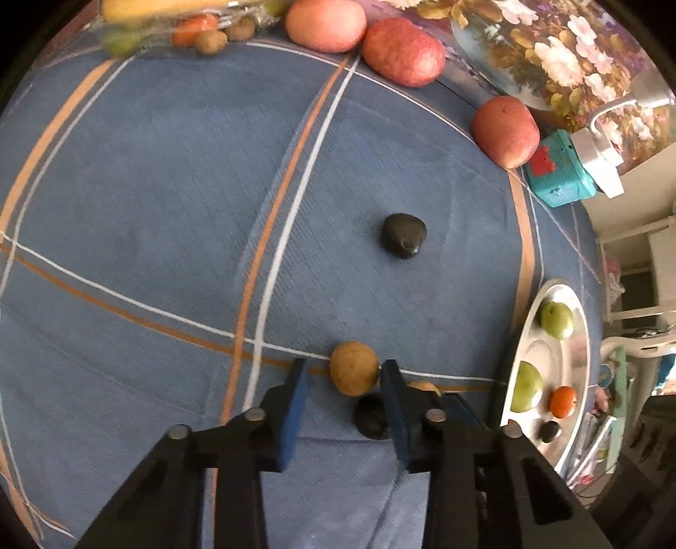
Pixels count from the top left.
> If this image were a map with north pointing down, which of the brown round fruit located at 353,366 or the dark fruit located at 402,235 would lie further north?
the brown round fruit
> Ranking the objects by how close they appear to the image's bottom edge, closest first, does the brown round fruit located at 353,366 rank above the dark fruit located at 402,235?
yes
